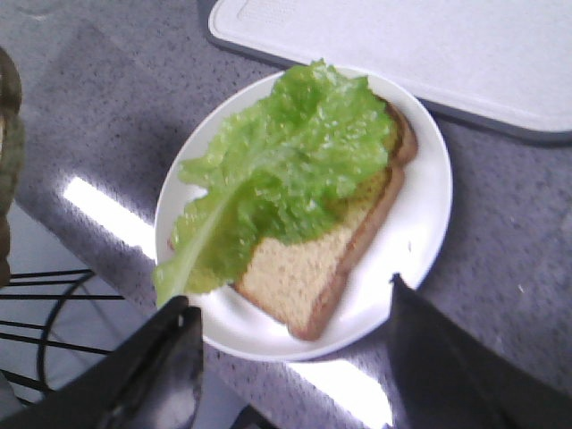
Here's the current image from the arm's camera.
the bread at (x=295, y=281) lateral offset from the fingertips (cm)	0.3 right
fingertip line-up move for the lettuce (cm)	0.4 left / 1.1 up
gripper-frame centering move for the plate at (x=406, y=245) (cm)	6.1 right / 3.0 down
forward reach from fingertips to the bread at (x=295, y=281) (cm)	10.5
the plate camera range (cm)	23.1
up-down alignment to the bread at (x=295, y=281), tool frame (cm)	4.9 down
